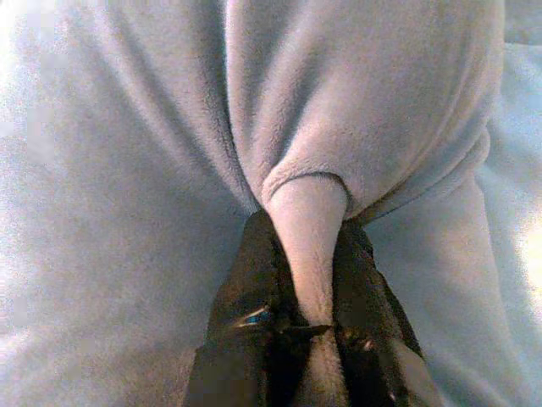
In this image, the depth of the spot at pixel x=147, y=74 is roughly 8.2 cm.
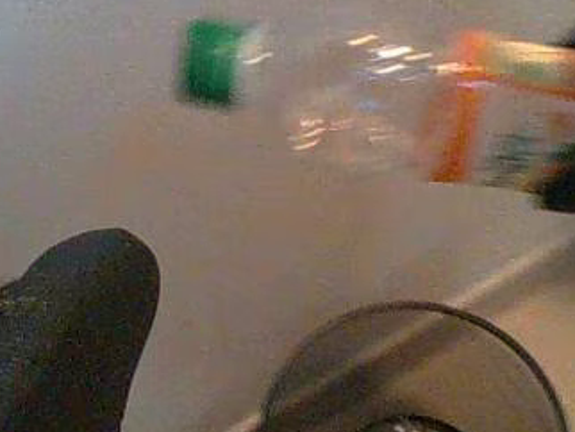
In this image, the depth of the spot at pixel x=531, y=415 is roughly 68.8 cm.
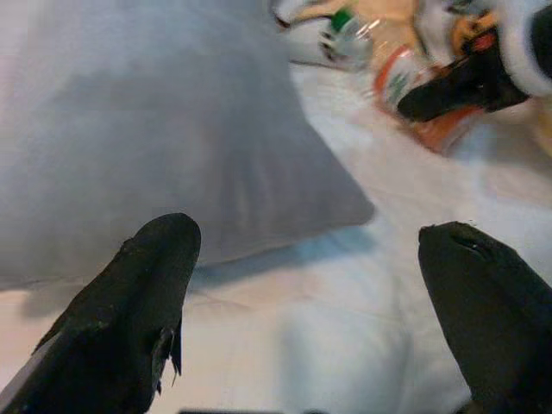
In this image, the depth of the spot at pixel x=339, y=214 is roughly 20.7 cm.
